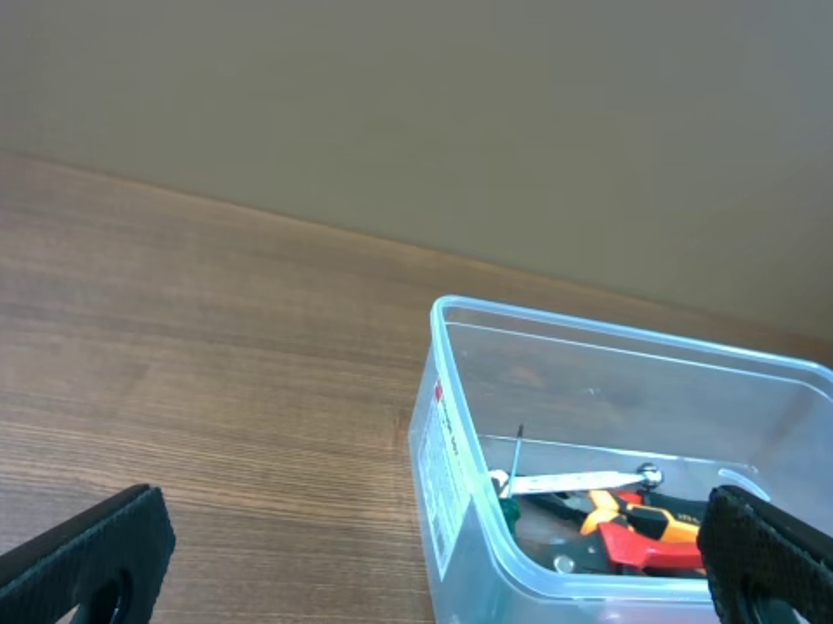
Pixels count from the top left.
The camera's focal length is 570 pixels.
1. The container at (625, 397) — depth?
around 38.3cm
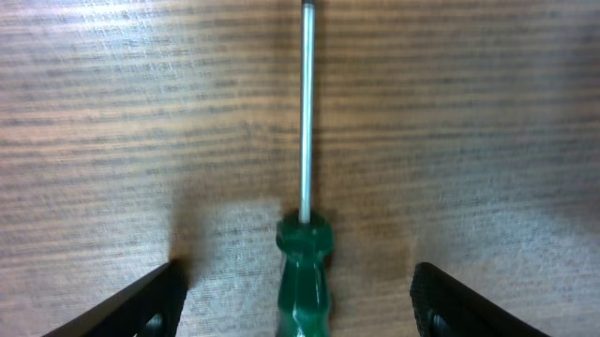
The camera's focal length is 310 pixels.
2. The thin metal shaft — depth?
around 8.2cm
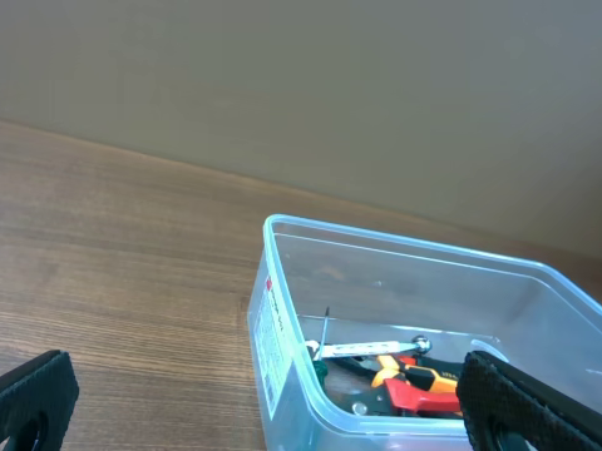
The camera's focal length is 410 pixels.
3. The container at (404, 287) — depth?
around 38.3cm
